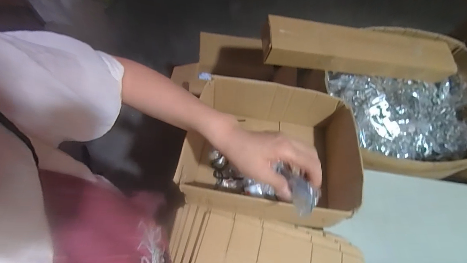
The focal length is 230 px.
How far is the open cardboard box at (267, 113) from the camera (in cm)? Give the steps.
Endpoints: (183, 142), (363, 178)
Physical size ≈ 39.3 cm
Size in pixels = √((363 - 183)² + (178 - 142)²) = 184 px
Depth = focal length · physical size / size in pixels = 230 · 39.3 / 184 = 49.1 cm
